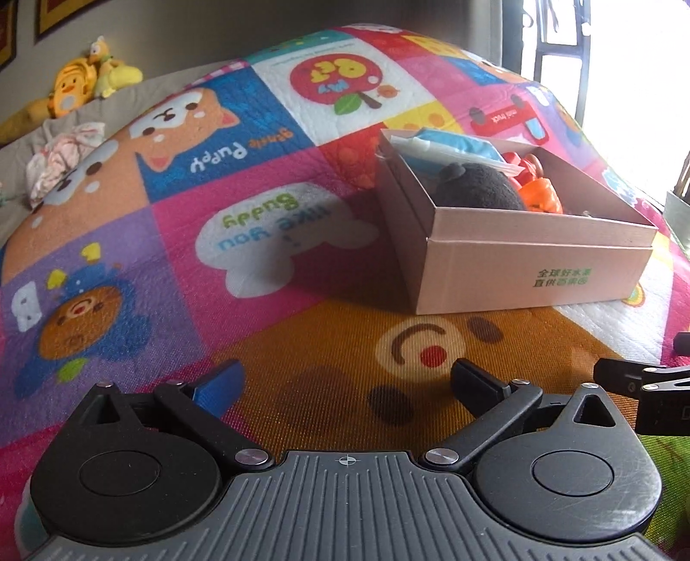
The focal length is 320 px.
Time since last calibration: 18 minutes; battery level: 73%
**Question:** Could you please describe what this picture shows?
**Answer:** A black gripper is in front of a colorful cartoon-patterned play mat, on which sits an open pale pink box holding a dark fuzzy item and some orange, red and light blue items, with plush toys in the background.

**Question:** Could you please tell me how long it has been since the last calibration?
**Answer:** It has been 18 minutes since the last calibration.

**Question:** From the camera's point of view, which is nearer: the point at x=273, y=432 or the point at x=535, y=272? Format: JSON
**Answer:** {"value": "point at x=273, y=432"}

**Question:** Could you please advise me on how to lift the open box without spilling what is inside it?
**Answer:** Keep it level, supporting the base.

**Question:** Say the depth of the black plush @ x=479, y=188. (Unit: centimetres) No need to be exact. Format: JSON
**Answer:** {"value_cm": 18}

**Question:** How far off is the point at x=220, y=337 from whoever took this picture? (Unit: centimetres) No need to be exact. Format: JSON
**Answer:** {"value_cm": 18}

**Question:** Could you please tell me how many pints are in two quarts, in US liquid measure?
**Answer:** Four pints

**Question:** depth from camera for the point at x=458, y=169
(Unit: centimetres) No need to be exact. Format: JSON
**Answer:** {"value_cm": 19}

